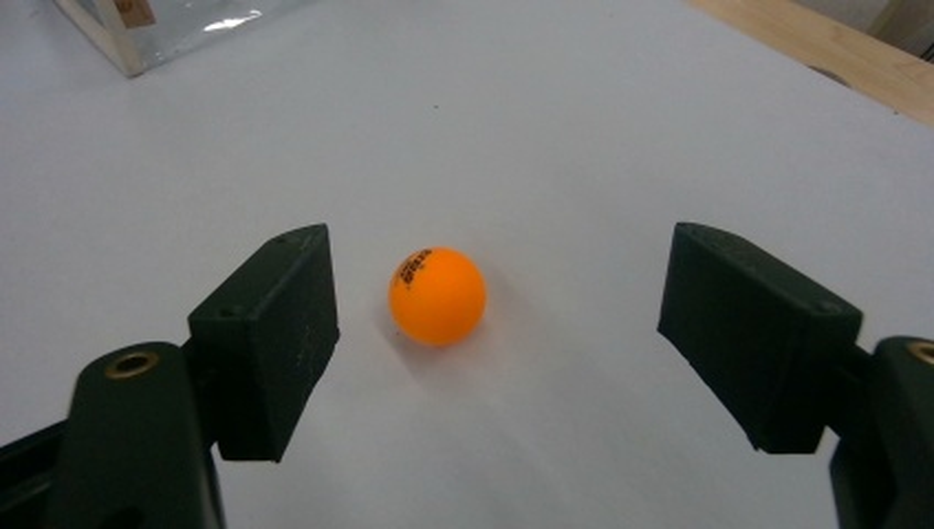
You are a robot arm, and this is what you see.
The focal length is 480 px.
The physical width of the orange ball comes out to 0.037 m.
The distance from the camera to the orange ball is 0.183 m.
